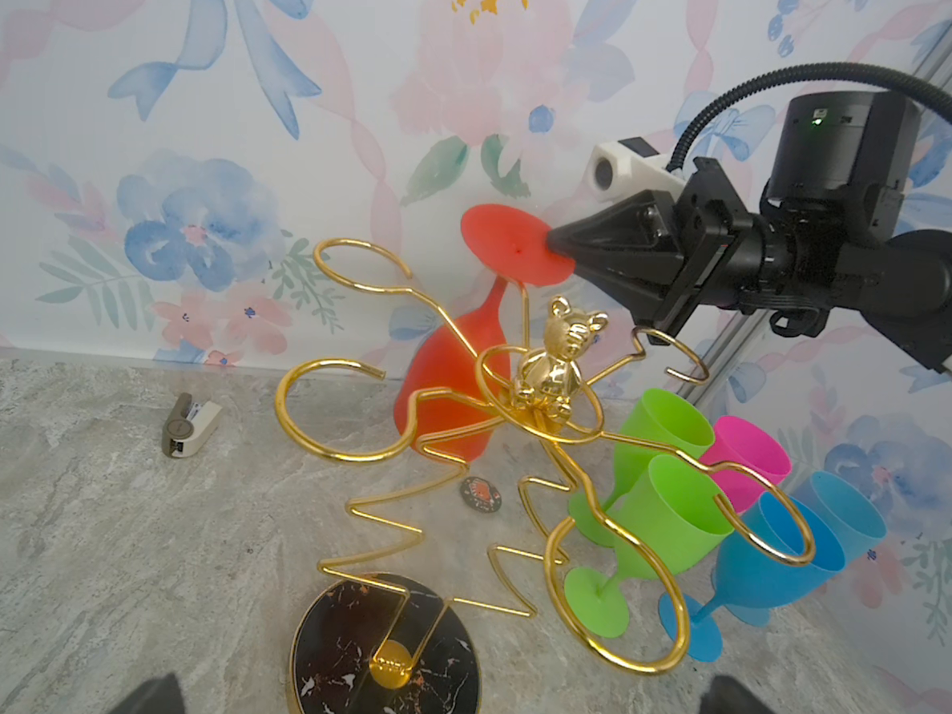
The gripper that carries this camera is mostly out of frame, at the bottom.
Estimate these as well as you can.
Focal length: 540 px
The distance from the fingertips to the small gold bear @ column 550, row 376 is 17.2 cm.
